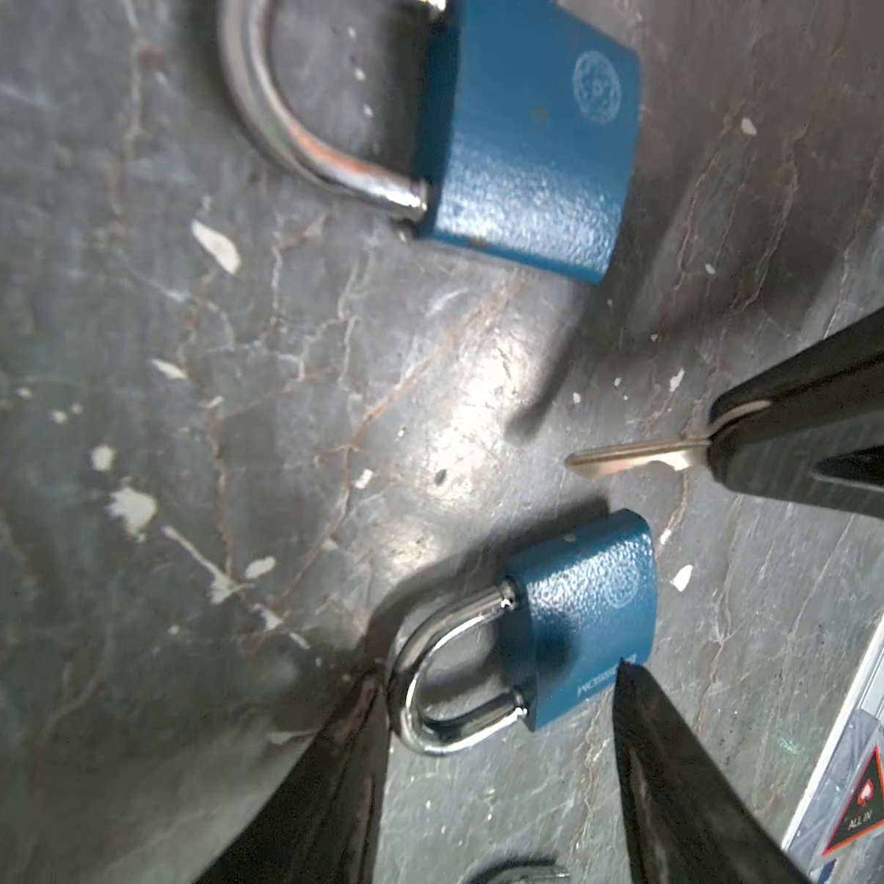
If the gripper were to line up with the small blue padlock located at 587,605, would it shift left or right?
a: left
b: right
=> b
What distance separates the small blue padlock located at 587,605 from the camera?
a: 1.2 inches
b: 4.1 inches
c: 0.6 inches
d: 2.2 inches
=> b
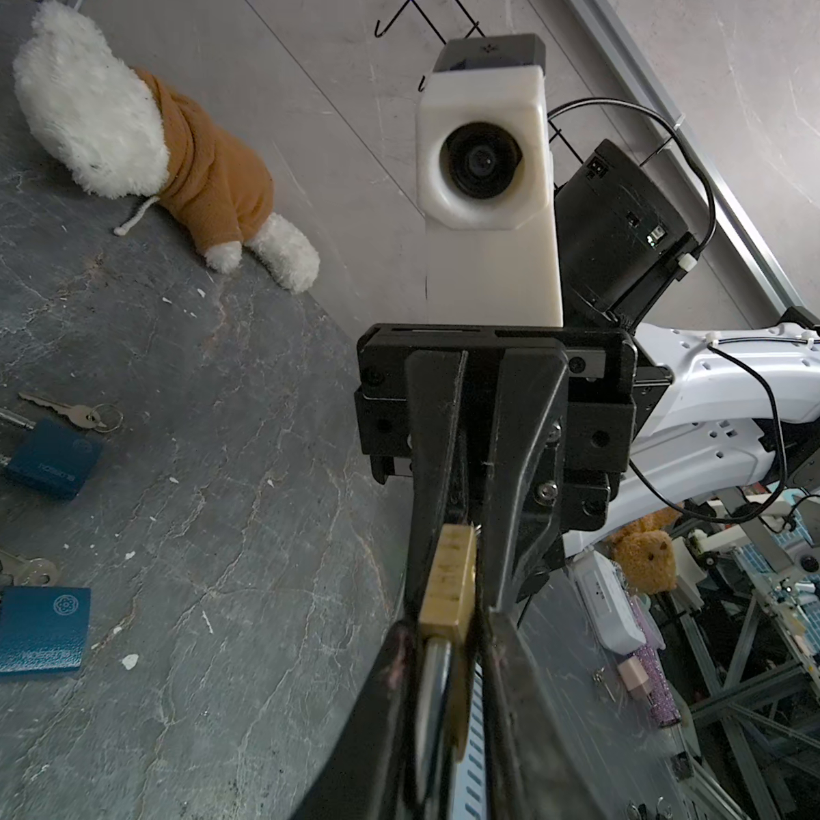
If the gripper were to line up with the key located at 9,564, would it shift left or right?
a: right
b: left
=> b
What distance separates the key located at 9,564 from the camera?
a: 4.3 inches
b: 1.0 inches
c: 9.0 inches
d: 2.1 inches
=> c
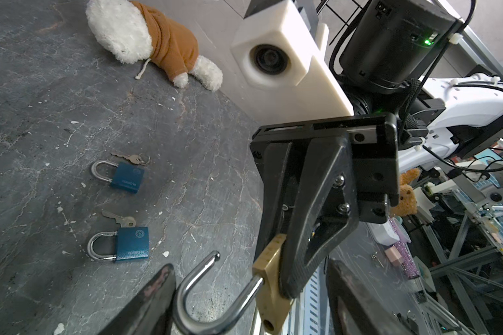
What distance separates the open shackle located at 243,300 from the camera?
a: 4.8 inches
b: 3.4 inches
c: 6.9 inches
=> b
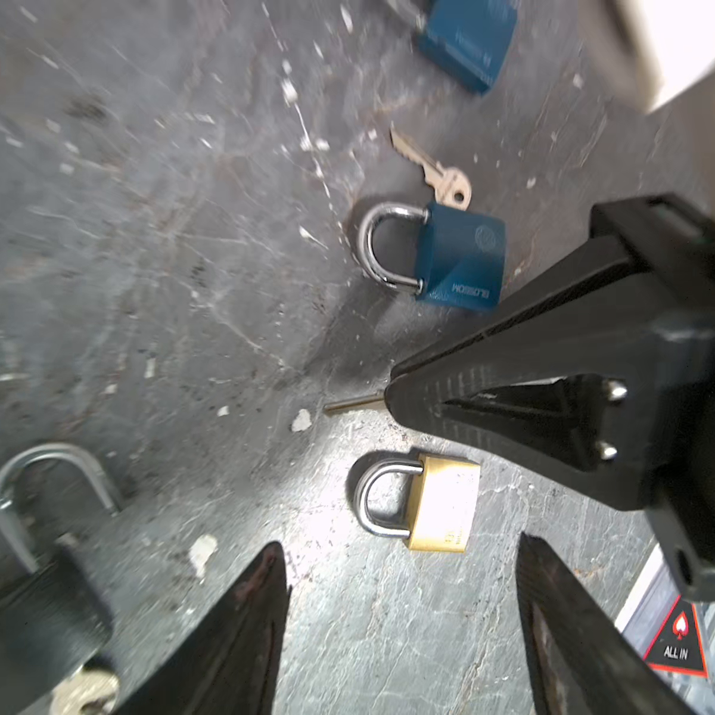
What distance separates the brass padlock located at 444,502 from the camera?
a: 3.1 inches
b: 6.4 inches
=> b
